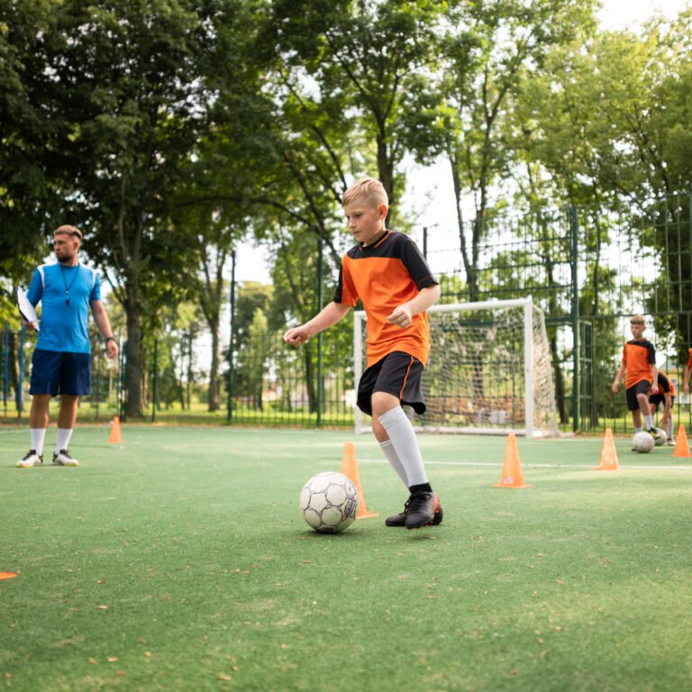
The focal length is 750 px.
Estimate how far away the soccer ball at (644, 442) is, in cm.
988.3
